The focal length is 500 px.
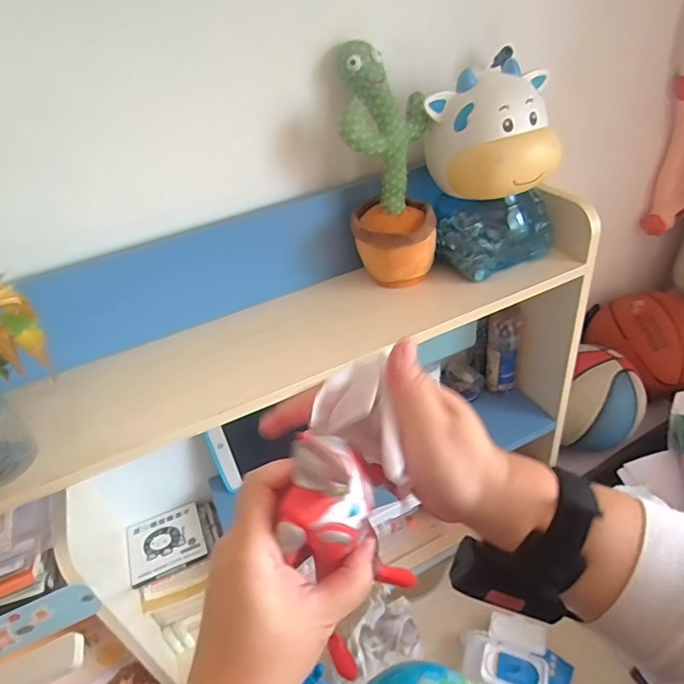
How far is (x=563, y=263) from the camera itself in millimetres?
747

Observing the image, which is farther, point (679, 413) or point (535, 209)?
point (679, 413)

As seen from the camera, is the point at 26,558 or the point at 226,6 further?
the point at 226,6

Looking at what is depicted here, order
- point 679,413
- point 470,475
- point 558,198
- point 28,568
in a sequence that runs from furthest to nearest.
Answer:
point 679,413 > point 558,198 > point 28,568 > point 470,475

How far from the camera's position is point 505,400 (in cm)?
103.4

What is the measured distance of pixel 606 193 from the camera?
1.159 metres

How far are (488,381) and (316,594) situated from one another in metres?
0.799

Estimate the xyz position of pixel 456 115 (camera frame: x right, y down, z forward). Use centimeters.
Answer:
(14.2, -28.2, 62.7)

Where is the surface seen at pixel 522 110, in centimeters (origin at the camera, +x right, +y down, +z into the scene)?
(22.1, -28.4, 61.9)

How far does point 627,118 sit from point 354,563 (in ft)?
3.654

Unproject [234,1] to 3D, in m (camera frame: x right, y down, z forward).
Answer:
(-0.169, -0.533, 0.792)

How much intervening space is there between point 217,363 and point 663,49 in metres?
0.980

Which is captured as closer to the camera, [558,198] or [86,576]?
[86,576]

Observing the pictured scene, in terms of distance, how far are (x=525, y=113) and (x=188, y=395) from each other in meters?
0.600

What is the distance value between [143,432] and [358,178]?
1.545ft

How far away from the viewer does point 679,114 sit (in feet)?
3.166

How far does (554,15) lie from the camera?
41.06 inches

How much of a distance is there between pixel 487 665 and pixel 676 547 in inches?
25.51

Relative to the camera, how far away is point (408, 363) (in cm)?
28.0

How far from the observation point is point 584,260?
73.5 centimetres

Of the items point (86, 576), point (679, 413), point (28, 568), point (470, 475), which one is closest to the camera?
point (470, 475)

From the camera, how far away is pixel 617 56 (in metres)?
1.008

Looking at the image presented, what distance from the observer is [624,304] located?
109.3cm
